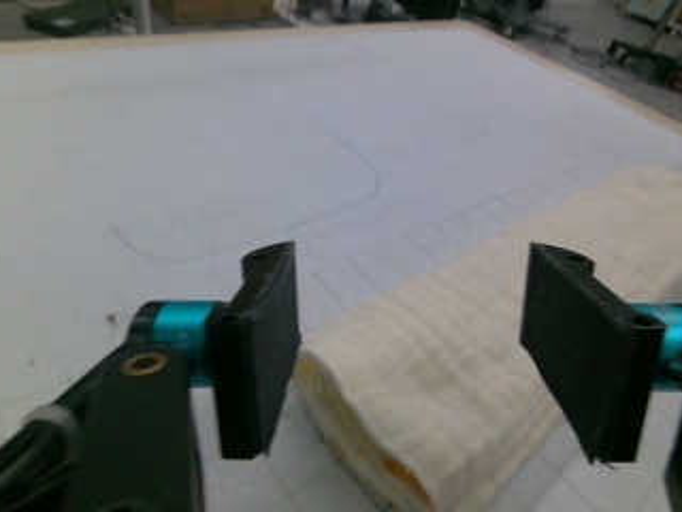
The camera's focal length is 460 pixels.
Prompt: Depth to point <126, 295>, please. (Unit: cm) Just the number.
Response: 18.6

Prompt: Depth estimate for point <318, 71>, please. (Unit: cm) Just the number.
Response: 38.0

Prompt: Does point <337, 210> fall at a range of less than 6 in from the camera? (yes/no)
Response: no

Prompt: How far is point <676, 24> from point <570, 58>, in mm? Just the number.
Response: 1225

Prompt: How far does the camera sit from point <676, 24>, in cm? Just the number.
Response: 332.9

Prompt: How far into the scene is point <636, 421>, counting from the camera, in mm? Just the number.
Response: 66

